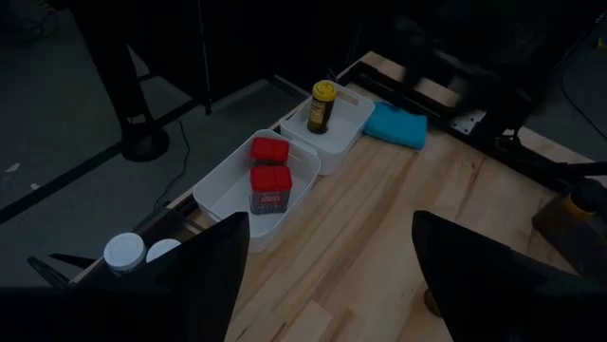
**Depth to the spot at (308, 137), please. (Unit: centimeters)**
63.1 centimeters

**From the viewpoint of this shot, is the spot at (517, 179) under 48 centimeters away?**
no

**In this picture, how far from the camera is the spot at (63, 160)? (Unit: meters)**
1.508 meters

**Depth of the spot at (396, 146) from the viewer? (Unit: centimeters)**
71.7 centimeters

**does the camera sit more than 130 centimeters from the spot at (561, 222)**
no

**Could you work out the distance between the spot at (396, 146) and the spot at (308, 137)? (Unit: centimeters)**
22.4 centimeters

